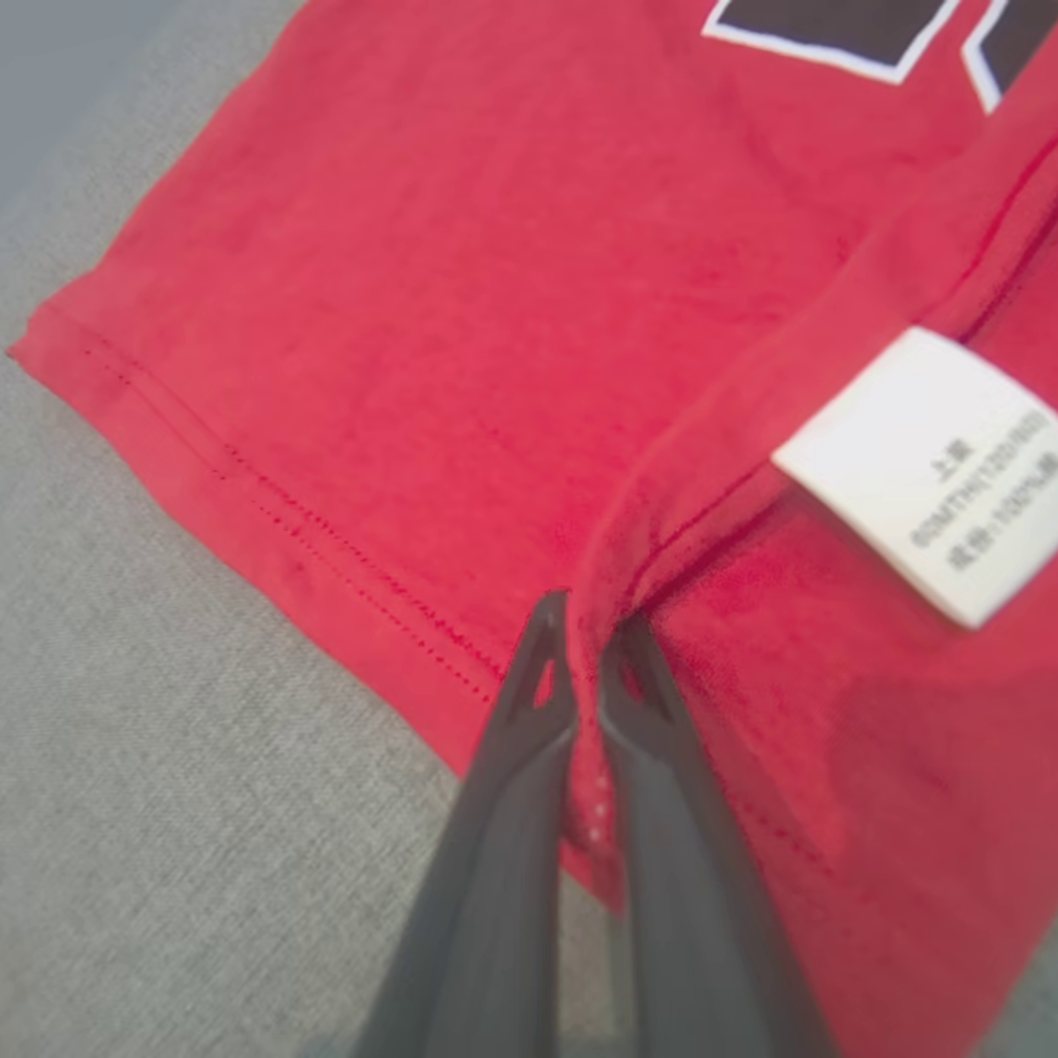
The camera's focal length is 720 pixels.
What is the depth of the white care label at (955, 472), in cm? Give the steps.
Real size ~ 3.3 cm
Edge pixels: (852, 381), (1050, 557)
Size in pixels = sqrt((1050 - 852)**2 + (557 - 381)**2) = 265 px
Distance = focal length * real size / size in pixels = 720 * 3.3 / 265 = 9.0 cm
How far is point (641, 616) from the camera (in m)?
0.102
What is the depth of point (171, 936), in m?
0.122
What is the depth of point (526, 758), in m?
0.076
